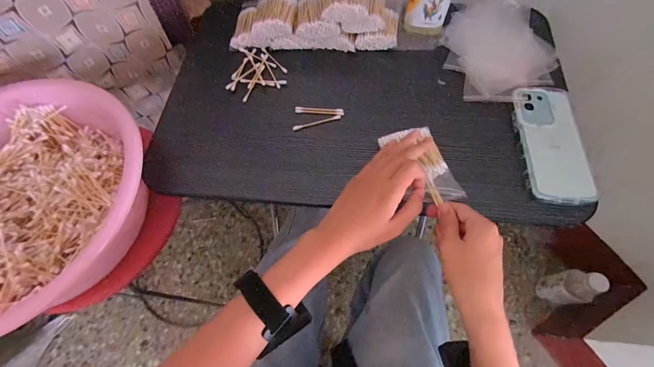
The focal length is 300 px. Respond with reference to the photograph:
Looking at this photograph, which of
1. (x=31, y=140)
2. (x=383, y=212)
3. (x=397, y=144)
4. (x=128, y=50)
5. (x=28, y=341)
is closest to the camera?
(x=383, y=212)

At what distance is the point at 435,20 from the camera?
0.47 metres

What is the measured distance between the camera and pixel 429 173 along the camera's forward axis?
356mm

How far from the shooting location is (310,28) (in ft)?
1.49

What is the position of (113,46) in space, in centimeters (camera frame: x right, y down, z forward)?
(-40.3, -25.9, 57.4)

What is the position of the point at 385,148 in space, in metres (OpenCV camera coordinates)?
(0.068, -0.040, 0.350)

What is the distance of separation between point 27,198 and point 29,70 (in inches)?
10.01

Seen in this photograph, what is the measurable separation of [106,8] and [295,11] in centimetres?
33.4

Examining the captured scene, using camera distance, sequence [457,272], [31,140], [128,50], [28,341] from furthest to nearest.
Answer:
[28,341], [128,50], [31,140], [457,272]

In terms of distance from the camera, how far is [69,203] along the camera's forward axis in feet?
1.37

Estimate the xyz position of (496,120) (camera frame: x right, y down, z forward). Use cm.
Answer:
(23.5, -8.7, 42.0)

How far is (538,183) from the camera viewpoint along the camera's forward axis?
0.37 metres

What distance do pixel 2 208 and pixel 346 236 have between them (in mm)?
467

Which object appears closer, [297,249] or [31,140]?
[297,249]

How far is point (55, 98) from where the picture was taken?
0.46m

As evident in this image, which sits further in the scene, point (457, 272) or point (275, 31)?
point (275, 31)

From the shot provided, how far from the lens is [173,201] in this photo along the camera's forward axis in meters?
0.46

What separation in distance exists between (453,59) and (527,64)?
101mm

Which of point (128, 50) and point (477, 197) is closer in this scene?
point (477, 197)

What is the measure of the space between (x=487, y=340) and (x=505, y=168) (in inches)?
9.03

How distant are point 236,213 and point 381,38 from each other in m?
0.65

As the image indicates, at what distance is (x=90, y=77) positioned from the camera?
589 mm

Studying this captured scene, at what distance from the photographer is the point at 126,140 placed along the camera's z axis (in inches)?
15.16
